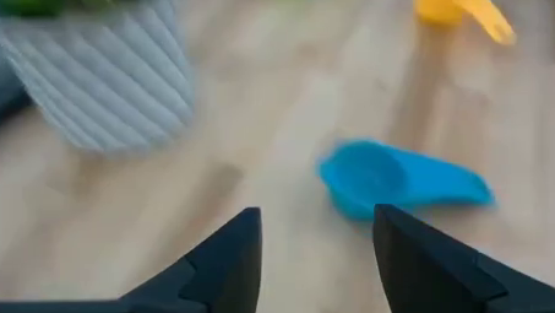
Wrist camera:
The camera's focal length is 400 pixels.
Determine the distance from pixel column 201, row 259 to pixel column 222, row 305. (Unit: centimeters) ~1.1 centimetres
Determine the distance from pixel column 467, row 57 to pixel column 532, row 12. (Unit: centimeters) ~16.1 centimetres
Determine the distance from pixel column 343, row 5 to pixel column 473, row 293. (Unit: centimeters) ~53.3 centimetres
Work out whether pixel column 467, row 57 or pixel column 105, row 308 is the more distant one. pixel column 467, row 57
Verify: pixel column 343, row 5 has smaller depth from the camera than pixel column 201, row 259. no
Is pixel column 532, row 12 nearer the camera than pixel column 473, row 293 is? no
